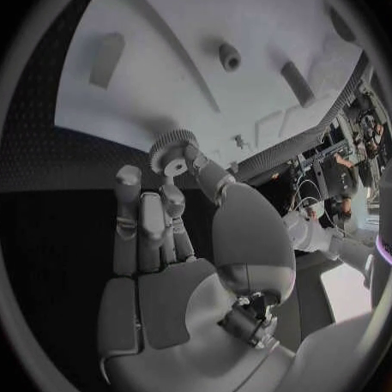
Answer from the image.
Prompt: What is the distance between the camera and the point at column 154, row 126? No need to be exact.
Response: Around 5 inches

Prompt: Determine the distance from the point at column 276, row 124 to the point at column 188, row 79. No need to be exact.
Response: Around 8 inches

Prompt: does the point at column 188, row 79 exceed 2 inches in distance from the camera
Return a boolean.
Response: True

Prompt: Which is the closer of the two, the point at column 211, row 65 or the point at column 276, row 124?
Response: The point at column 211, row 65

